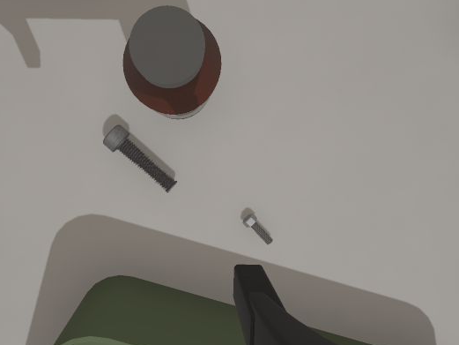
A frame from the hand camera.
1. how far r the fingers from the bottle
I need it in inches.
3.3 inches
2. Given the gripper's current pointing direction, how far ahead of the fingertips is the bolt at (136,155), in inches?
5.5 inches
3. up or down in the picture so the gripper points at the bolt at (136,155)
up
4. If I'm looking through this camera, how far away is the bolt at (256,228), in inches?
10.3 inches
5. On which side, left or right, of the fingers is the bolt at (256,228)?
right
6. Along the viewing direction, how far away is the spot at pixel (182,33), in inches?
5.4 inches
